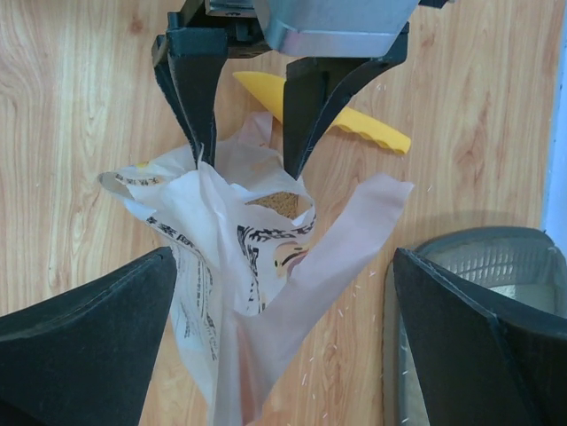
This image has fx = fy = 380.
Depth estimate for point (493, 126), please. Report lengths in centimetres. 53cm
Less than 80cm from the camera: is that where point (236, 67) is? yes
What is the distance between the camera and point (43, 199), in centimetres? 36cm
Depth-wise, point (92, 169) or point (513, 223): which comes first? point (92, 169)
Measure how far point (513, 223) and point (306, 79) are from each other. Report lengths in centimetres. 48cm
